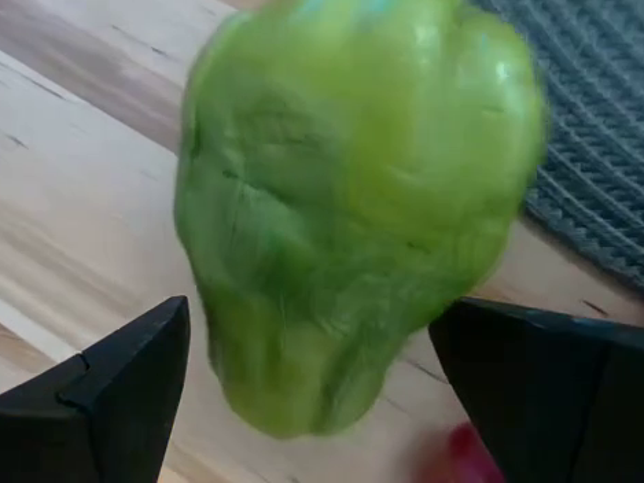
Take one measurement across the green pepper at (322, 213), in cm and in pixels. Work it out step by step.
True size ≈ 6.8 cm
Edges: (175, 213), (516, 213)
Apparent size = 516 − 175 = 341 px
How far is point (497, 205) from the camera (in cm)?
7.8
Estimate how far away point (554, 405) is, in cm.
6.6
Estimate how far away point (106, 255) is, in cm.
14.4
